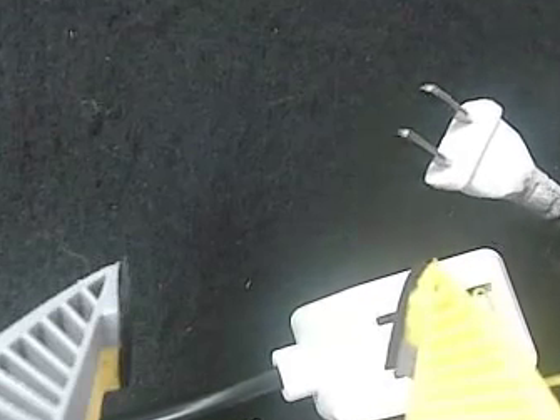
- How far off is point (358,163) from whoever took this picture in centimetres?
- ~19.4 cm
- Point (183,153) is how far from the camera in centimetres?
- ~18.3 cm
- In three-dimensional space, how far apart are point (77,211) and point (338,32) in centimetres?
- ~8.2 cm
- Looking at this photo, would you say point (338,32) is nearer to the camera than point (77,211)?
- No
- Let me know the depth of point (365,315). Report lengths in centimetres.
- ~17.1 cm
